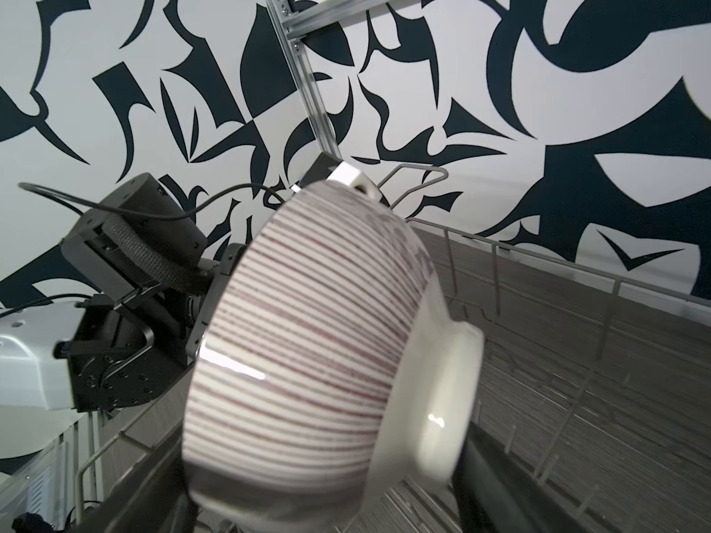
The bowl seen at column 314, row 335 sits 1.7 in from the gripper's fingertips.
